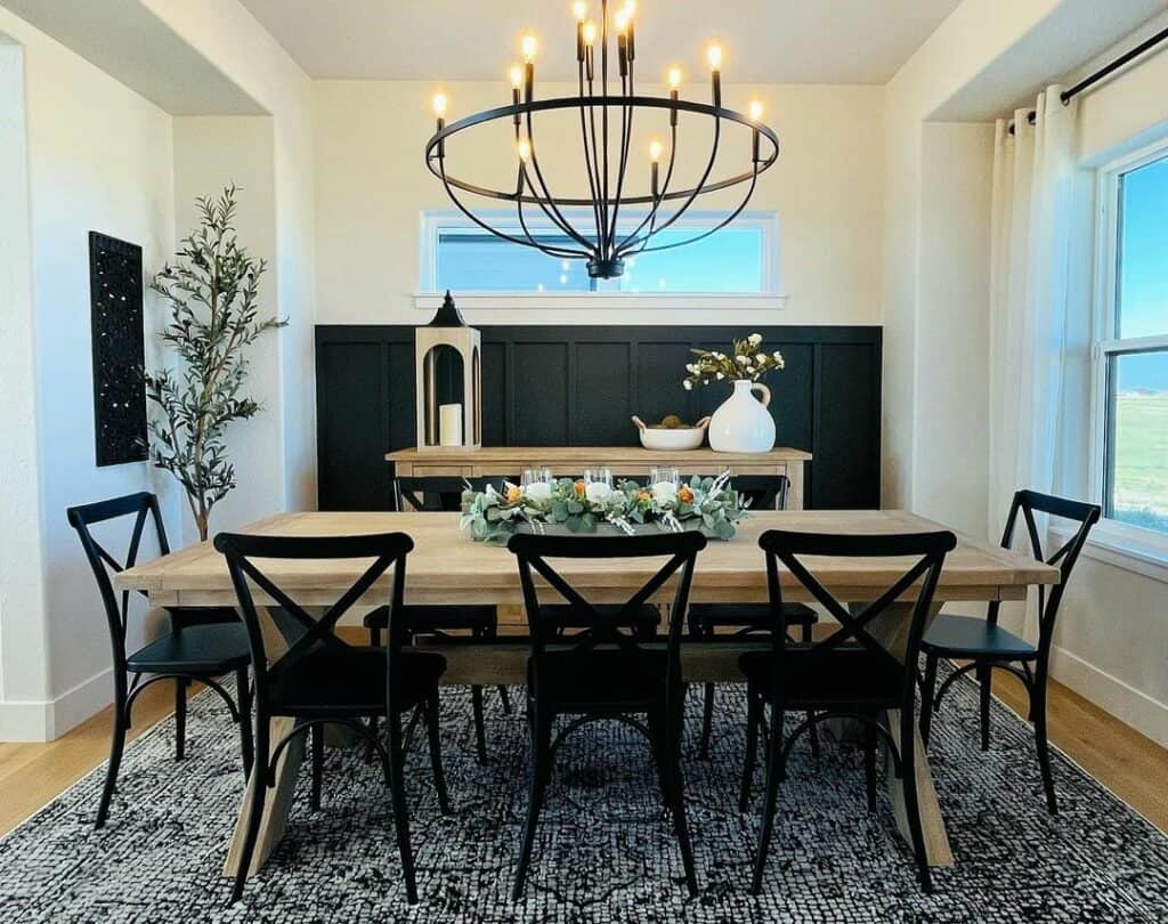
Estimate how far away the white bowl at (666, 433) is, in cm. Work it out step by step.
Edge pixels: (632, 421), (710, 421)
Actual size ≈ 39.5 cm
Apparent size = 710 − 632 = 78 px
Focal length ≈ 910 px
Distance = focal length × actual size ÷ apparent size = 910 × 39.5 ÷ 78 = 460.8 cm
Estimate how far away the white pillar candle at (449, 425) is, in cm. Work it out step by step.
Edge pixels: (450, 403), (451, 447)
Actual size ≈ 21.6 cm
Apparent size = √((451 − 450)² + (447 − 403)²) = 44 px
Distance = focal length × actual size ÷ apparent size = 910 × 21.6 ÷ 44 = 446.7 cm
